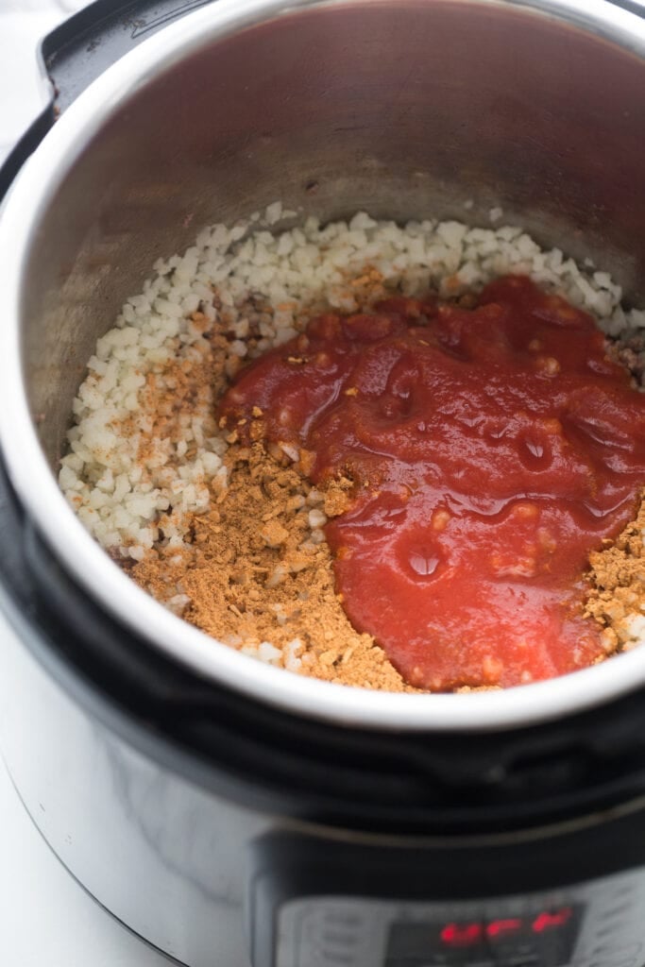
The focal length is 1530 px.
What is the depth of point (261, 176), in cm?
64.3
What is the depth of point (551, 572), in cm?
59.9
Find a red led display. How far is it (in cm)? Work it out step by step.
Position in the image: (502, 927)
Edge pixels: (441, 938), (570, 916)
Apparent size = √((570 − 441)² + (938 − 916)²) = 131 px
Actual size ≈ 3.8 cm
Distance = focal length × actual size ÷ apparent size = 1530 × 3.8 ÷ 131 = 44.4 cm
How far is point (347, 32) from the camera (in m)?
0.59
